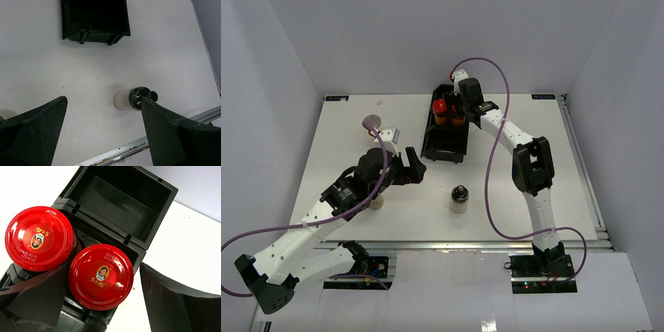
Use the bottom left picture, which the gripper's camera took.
> Tell me if the tray seen at 152,231 is further right than the fingers. (yes/no)
yes
> Measured only along the gripper's pointing direction, how far away from the fingertips is the tray seen at 152,231?
3.0 inches
